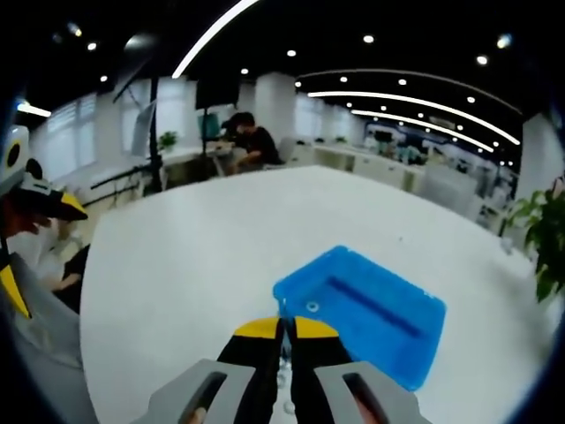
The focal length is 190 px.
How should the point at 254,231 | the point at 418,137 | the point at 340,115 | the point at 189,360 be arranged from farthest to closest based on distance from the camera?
1. the point at 340,115
2. the point at 418,137
3. the point at 254,231
4. the point at 189,360

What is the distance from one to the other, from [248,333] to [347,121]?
5652 mm

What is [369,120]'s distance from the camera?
13.820 ft

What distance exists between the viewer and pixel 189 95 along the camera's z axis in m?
2.887

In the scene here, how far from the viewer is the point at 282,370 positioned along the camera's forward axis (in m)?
0.141

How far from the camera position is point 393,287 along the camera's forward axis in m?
0.195

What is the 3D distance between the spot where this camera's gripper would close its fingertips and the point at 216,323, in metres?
0.115

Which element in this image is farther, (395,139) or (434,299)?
(395,139)

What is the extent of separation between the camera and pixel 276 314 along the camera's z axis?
0.207 m

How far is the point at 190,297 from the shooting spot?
213 millimetres

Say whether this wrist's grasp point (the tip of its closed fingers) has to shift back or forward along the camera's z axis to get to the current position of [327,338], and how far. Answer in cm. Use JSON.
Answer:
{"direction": "back", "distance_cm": 5.1}

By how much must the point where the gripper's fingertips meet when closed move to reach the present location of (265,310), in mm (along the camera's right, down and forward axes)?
(-28, 43, 85)

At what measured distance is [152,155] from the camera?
661mm

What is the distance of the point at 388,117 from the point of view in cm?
378.2

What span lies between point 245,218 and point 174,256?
189 mm

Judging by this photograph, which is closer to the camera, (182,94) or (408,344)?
(408,344)

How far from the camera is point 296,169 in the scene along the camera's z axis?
3.232ft

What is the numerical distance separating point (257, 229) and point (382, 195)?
547 mm

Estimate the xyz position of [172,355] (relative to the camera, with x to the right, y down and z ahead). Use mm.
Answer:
(-120, 139, 135)

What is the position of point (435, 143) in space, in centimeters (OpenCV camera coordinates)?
(360.9, -194.9, 307.3)

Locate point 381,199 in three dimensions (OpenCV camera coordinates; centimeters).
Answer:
(36.2, -9.6, 63.0)

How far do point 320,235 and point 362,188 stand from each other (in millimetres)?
465

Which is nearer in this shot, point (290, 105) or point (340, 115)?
point (290, 105)

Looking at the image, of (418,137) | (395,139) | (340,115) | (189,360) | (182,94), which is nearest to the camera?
(189,360)

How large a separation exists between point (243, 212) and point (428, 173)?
130.8 cm

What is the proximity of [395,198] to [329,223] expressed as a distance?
1.422 feet

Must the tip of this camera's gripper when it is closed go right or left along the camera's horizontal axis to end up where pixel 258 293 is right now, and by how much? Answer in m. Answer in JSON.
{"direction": "left", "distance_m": 0.040}
